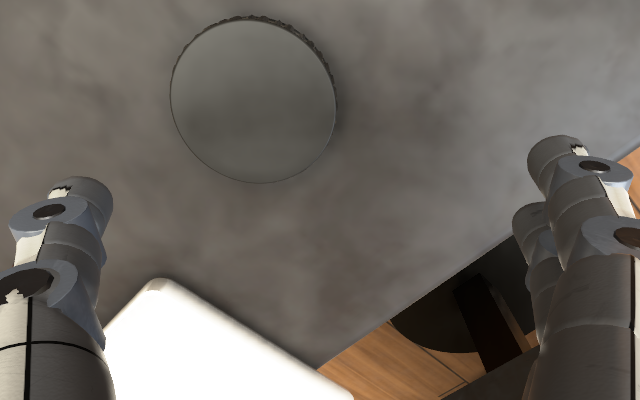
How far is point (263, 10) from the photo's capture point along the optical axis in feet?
0.505

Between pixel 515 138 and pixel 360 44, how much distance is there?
83 millimetres

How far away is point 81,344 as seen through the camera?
0.224 ft

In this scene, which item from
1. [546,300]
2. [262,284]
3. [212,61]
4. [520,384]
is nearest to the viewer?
[546,300]

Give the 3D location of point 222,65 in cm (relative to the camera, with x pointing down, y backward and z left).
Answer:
(-5.2, -15.2, 3.8)

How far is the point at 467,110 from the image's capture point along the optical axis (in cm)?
17.3

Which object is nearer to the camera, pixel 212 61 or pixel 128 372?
pixel 212 61

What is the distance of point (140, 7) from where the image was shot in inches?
6.05

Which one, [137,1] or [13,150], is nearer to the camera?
[137,1]

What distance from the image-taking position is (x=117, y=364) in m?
0.253

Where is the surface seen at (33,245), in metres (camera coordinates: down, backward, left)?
(0.011, -0.094, 0.069)

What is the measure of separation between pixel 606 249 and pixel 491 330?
42.26 inches

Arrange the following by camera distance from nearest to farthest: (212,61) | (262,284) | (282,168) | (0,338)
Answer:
1. (0,338)
2. (212,61)
3. (282,168)
4. (262,284)

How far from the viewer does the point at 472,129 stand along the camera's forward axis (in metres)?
0.177

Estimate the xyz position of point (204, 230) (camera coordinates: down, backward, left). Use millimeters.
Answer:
(16, -205, 60)

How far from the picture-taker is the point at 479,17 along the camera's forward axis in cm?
15.5

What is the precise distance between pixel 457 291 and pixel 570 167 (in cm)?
117.4

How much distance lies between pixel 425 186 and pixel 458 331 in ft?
4.073

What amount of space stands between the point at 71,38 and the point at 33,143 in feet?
0.181

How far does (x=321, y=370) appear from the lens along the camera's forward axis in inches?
56.70

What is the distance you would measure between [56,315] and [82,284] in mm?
11

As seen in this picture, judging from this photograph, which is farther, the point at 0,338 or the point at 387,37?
the point at 387,37

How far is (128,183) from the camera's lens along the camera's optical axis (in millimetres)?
192
